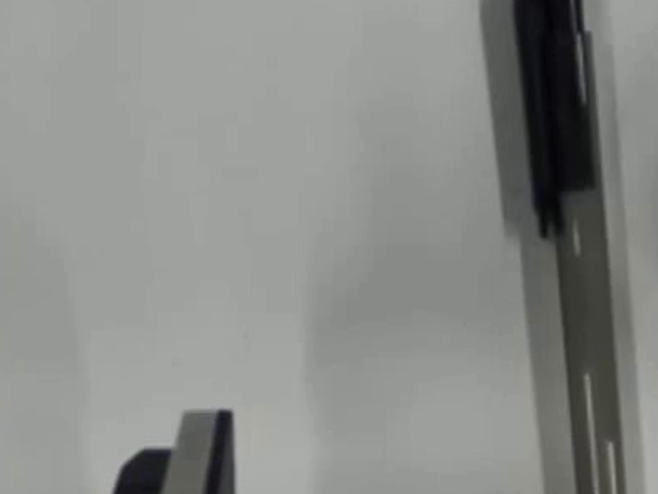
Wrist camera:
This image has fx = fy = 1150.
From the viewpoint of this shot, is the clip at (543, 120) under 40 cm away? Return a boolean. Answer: true
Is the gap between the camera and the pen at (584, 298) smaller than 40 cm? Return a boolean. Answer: true
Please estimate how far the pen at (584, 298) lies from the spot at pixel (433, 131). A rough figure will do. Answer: They're about 4 cm apart.
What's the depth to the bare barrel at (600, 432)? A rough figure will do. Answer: Estimated at 19 cm.
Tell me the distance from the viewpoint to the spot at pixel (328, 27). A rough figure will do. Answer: Its depth is about 18 cm.
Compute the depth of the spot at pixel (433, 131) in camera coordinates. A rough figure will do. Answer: About 18 cm from the camera.
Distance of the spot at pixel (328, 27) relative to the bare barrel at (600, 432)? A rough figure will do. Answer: 8 cm
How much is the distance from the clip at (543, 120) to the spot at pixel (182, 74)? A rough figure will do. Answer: ~6 cm
